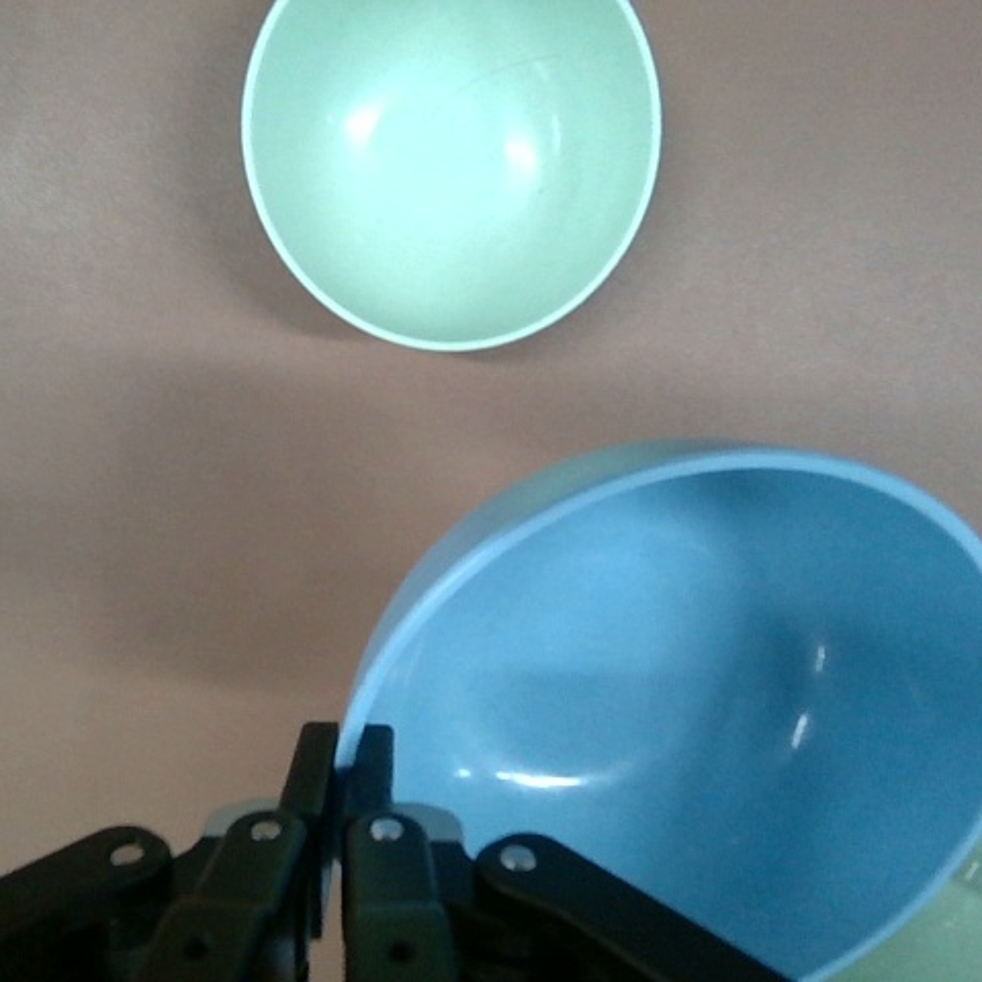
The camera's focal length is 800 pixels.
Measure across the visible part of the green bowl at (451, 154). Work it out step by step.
True size ≈ 13.3 cm
Opposite edges: (248, 174), (655, 174)
Size in pixels = 655 - 248 = 407 px
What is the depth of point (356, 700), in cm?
13.3
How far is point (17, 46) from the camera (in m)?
0.29
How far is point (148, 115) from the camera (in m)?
0.30
